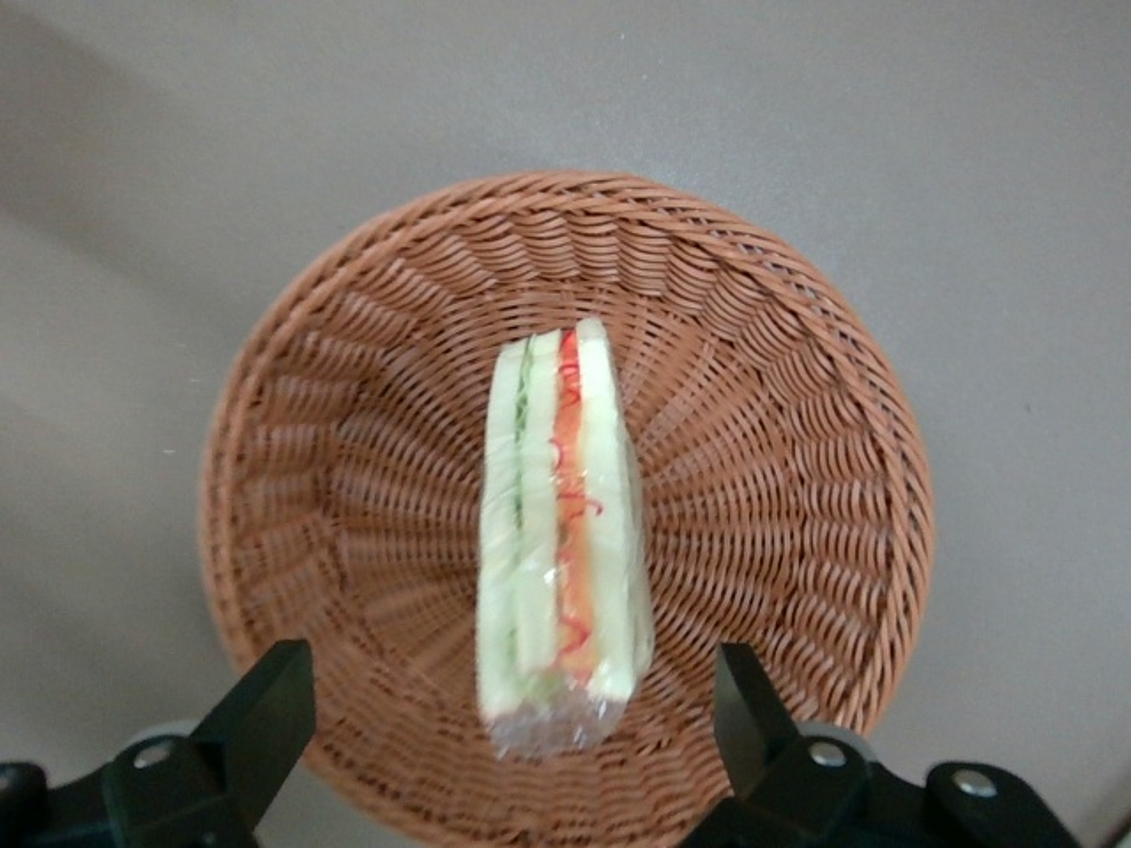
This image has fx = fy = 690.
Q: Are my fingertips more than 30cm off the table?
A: Nope
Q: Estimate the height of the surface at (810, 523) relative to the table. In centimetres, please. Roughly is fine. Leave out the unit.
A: 2
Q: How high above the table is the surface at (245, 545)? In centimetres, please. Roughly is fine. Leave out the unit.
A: 4
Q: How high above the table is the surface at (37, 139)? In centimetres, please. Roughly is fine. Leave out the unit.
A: 0
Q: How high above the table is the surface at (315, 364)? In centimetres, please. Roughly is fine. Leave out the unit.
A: 4
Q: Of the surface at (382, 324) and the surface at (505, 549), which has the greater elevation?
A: surface at (505, 549)
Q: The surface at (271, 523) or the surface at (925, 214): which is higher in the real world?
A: surface at (271, 523)
